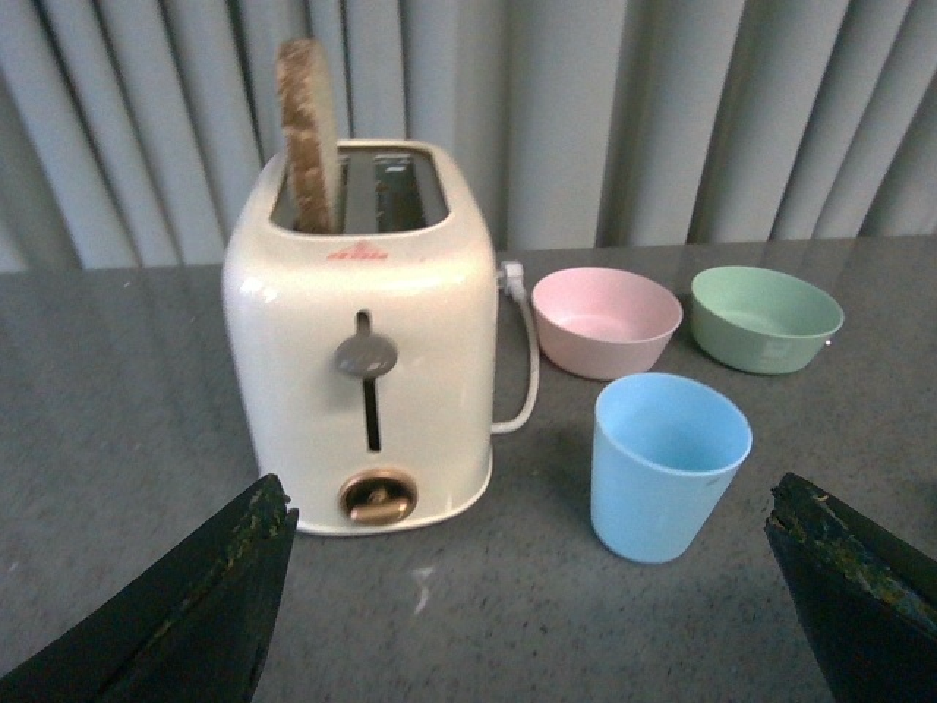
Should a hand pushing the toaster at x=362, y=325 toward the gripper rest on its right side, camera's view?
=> No
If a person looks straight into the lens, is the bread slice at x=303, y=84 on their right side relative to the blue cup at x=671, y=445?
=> Yes
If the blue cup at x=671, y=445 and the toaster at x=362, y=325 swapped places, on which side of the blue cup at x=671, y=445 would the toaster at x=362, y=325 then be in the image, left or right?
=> Right
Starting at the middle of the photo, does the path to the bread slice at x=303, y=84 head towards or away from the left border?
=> Towards
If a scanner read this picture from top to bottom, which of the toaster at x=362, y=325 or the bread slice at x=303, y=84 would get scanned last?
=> The toaster
